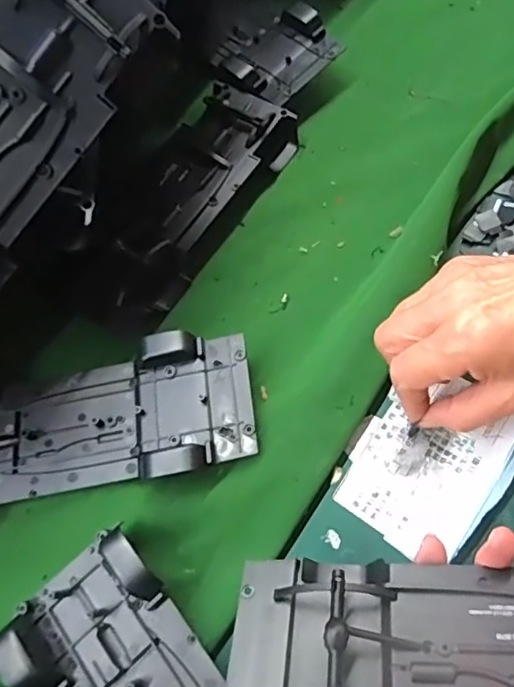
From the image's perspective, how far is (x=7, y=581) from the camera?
12.85 inches

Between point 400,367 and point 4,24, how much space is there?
23.2 centimetres

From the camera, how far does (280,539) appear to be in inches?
11.60

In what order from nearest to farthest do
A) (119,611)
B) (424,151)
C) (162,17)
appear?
(162,17), (119,611), (424,151)

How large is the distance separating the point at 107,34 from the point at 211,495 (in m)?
0.23

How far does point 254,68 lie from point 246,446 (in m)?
0.28

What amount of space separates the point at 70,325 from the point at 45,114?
139 mm

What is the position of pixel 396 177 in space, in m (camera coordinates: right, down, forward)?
(0.102, -0.117, 0.387)

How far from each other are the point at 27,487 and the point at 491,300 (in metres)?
0.26

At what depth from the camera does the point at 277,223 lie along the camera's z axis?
0.39m

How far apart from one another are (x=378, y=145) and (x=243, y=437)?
0.23 m

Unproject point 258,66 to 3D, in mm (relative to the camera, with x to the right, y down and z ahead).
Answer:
(6, -206, 423)

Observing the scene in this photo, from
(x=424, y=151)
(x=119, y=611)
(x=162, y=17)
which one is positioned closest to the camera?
(x=162, y=17)

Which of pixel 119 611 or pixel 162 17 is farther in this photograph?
pixel 119 611

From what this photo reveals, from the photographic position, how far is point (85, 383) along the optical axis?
348 millimetres

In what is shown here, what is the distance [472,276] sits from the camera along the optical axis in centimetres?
26.0

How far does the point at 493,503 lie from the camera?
284mm

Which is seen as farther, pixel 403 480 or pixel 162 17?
pixel 403 480

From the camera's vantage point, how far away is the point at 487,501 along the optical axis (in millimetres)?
285

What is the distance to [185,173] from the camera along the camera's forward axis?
1.293 ft

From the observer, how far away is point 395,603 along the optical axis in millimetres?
238

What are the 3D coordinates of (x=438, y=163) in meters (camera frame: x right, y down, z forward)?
(0.132, -0.127, 0.384)
